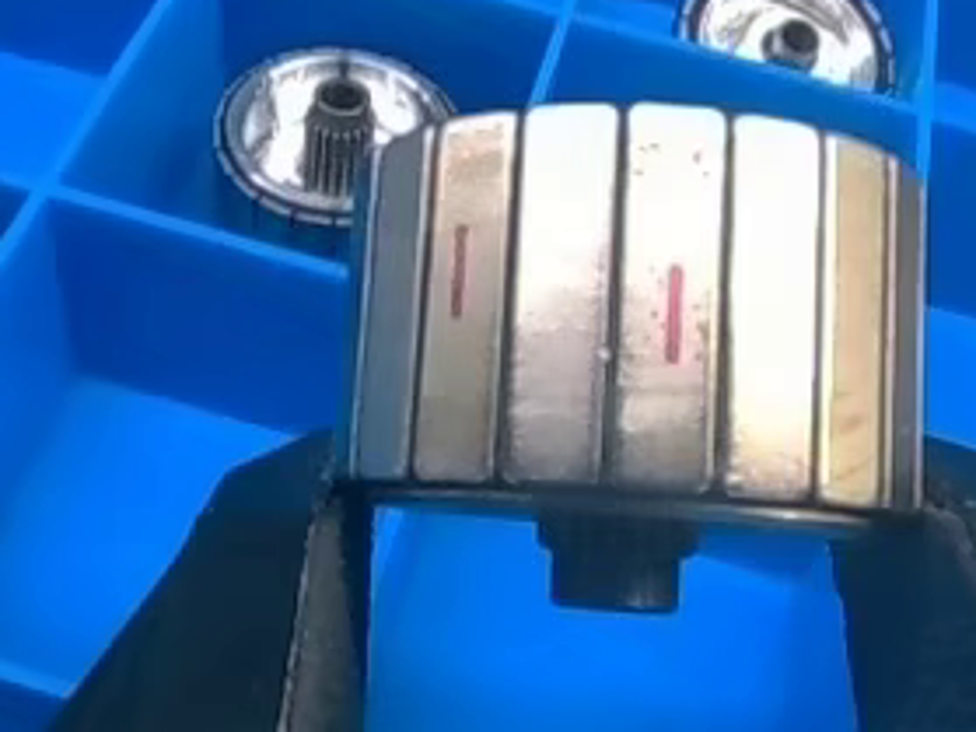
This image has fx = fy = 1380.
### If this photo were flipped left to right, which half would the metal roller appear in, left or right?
Left.

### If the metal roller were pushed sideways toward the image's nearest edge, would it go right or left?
Right.

